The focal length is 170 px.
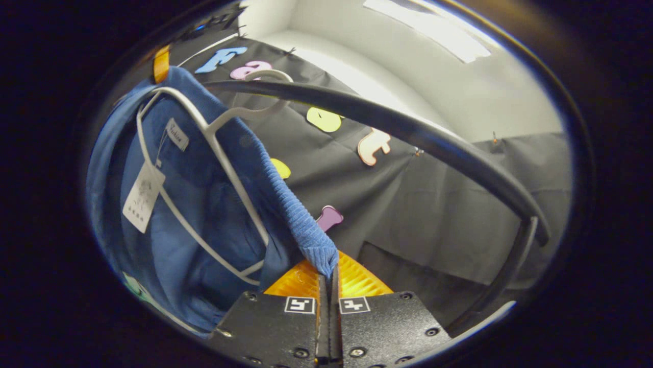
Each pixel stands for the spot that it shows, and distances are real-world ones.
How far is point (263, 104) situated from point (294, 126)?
21.1 cm

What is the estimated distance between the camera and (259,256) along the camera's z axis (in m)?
0.15

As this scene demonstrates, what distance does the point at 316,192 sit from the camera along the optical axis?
764 millimetres

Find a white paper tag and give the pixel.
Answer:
[143, 190]

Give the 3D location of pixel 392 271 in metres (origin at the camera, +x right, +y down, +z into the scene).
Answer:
(0.276, 0.401, 0.571)

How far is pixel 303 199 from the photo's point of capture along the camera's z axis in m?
0.74

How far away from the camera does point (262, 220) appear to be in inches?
5.56

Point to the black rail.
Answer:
(408, 132)

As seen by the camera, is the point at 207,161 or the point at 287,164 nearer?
the point at 207,161

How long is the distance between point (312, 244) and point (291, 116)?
76.0cm

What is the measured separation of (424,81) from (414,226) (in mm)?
1993

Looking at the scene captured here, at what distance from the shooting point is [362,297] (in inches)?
2.47

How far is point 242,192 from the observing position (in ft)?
0.46

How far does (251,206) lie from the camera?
0.14m

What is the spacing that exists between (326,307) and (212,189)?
0.556 ft

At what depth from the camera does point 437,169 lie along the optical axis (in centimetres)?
73.8

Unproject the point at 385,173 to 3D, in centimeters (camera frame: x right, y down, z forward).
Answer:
(33.8, -9.8, 90.9)

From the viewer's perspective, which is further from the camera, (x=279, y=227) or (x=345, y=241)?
(x=345, y=241)

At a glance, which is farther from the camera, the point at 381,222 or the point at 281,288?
the point at 381,222
